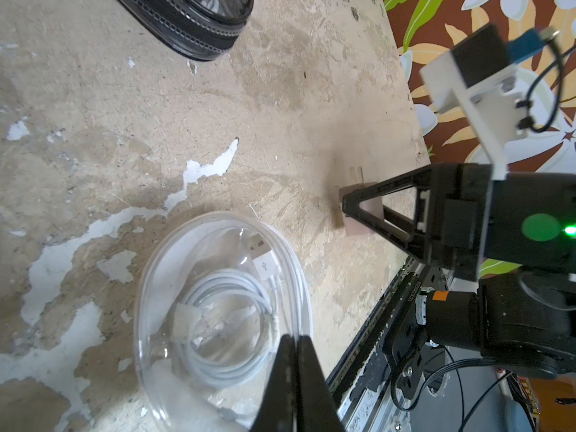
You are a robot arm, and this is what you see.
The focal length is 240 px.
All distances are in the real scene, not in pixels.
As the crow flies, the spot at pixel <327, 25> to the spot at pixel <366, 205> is 22.2 cm.
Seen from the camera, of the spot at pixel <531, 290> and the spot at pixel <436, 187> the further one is the spot at pixel <531, 290>.
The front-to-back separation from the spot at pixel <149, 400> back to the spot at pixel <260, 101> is 8.5 cm.
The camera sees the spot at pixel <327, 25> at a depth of 29.1 cm.
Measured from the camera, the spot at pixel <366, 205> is 21.5 cm away.
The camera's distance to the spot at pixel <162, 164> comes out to 14.6 cm.
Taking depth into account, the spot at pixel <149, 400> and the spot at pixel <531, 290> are 32.1 cm apart.
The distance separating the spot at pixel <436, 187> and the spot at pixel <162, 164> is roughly 16.9 cm.
